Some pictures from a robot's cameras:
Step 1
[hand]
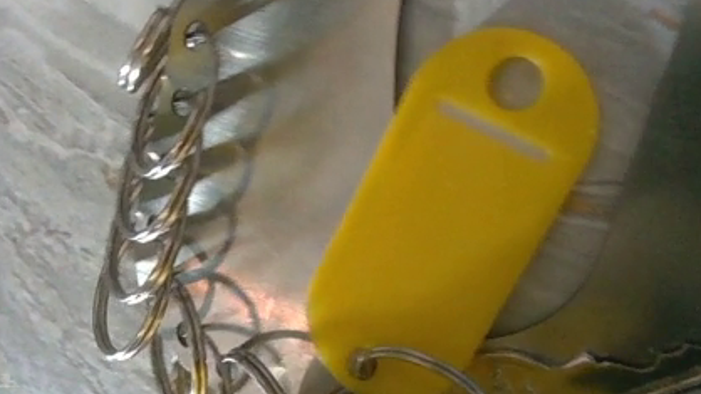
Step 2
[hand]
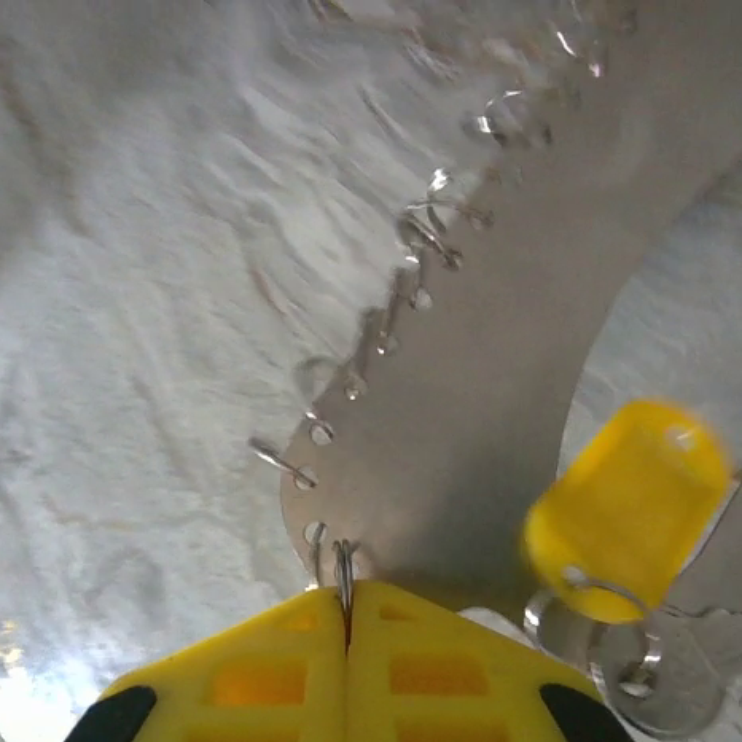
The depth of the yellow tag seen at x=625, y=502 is 5 in.
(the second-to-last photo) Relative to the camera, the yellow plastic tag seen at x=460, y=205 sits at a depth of 3 in.
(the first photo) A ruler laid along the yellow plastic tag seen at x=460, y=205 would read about 2 in.
